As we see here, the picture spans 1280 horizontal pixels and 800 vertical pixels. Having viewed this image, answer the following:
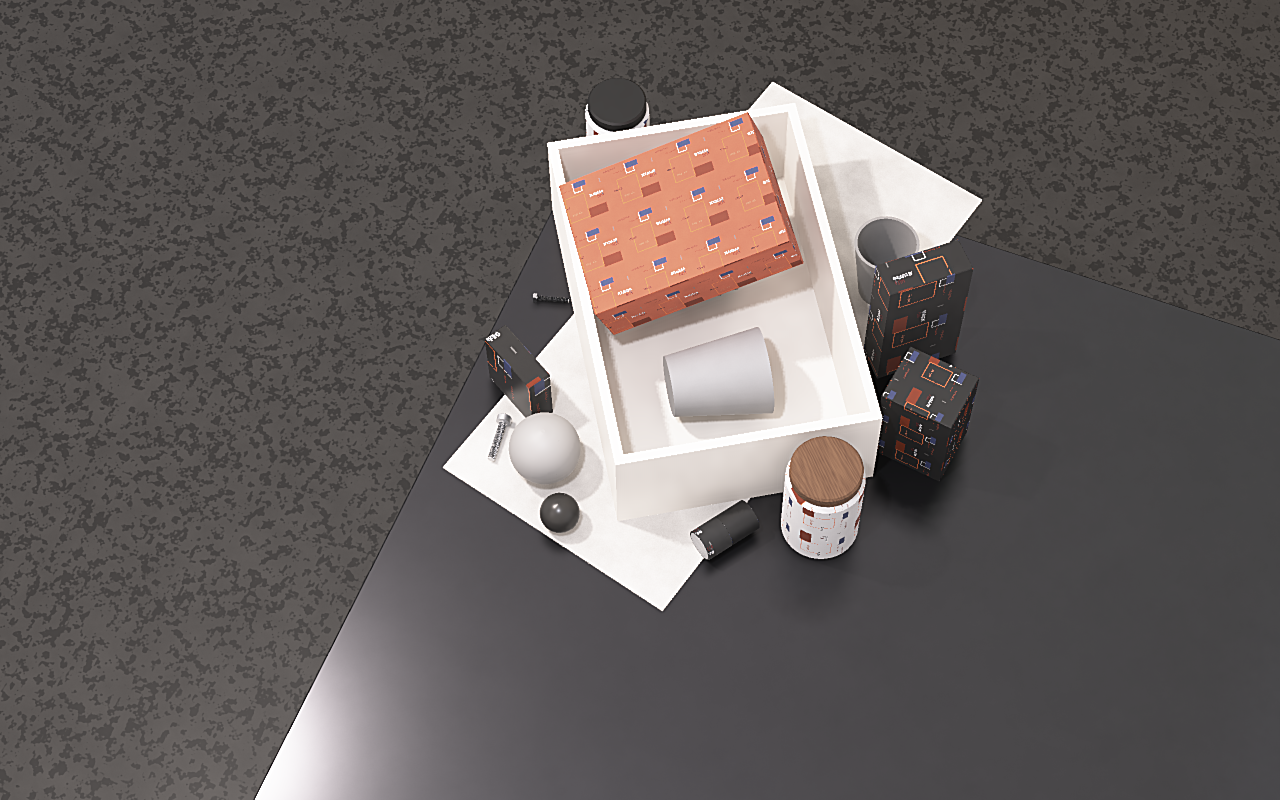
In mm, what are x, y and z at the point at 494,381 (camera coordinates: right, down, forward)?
(-149, -19, 2410)

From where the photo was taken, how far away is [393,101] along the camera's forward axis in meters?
3.505

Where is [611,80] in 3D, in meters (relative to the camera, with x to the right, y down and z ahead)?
(-0.030, -0.332, 2.444)

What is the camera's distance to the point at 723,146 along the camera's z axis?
2.328 metres

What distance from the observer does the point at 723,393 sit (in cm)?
232.6

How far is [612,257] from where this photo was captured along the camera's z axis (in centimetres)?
232.6

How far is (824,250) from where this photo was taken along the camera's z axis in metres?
2.356

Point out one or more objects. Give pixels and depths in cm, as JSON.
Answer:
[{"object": "box", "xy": [680, 224], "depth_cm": 231.5}, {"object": "jar", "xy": [823, 497], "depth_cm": 220.7}]

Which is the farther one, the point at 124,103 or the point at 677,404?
the point at 124,103

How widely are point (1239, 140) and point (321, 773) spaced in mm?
1865

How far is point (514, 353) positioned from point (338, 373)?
0.984 meters

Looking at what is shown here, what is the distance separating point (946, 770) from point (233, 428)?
1368 millimetres

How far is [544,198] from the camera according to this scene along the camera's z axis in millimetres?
3417

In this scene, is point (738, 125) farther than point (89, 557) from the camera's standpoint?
No

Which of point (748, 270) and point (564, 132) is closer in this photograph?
point (748, 270)

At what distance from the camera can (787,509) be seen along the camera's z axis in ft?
7.430

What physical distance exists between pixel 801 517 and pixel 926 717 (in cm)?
22.3

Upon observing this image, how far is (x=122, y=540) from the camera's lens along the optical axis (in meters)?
3.154
